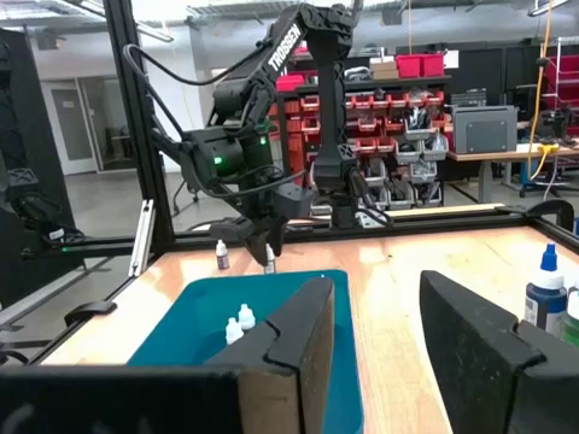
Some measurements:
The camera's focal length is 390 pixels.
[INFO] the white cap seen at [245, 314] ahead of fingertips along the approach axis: 0.280 m
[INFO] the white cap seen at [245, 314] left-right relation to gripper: left
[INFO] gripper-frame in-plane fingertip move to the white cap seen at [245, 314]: 0.122 m left, 0.202 m down
